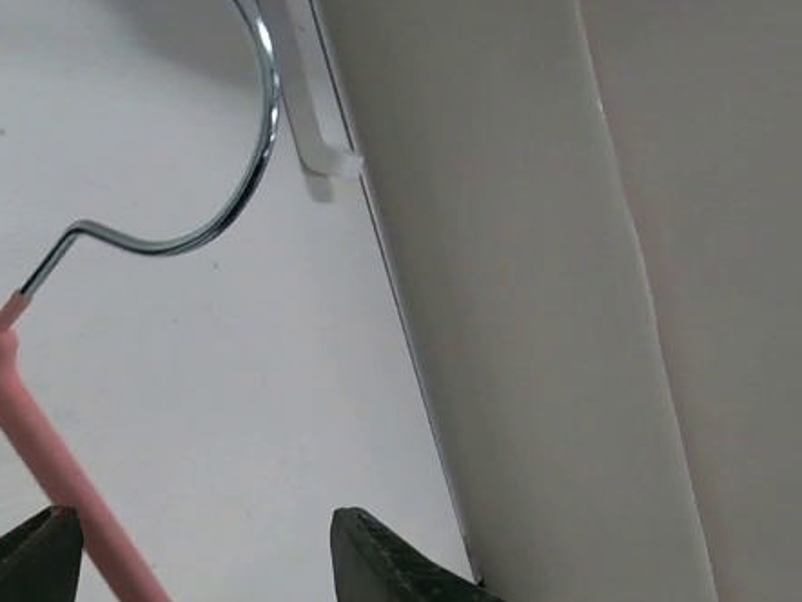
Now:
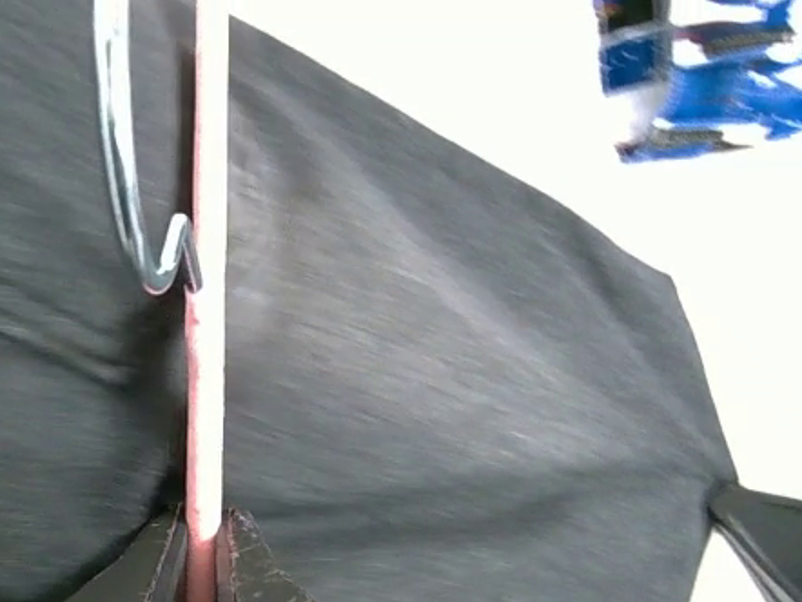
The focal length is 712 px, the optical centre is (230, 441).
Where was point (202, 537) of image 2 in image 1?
moved
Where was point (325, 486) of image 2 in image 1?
out of view
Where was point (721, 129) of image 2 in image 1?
out of view
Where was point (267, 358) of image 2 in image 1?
out of view
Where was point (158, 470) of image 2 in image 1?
moved
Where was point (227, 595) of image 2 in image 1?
on the gripper
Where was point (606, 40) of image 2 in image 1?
out of view
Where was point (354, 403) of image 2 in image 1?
out of view
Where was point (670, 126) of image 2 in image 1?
out of view
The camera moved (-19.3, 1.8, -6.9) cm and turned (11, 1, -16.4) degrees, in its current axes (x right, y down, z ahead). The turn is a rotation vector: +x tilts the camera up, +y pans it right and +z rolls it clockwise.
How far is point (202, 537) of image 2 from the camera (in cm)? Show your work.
Match in image 1: it moved, so can't triangulate
Depth by eye ≈ 13.7 cm
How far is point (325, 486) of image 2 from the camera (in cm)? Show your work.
Match in image 1: out of view, so can't triangulate
Depth by eye ≈ 18.1 cm
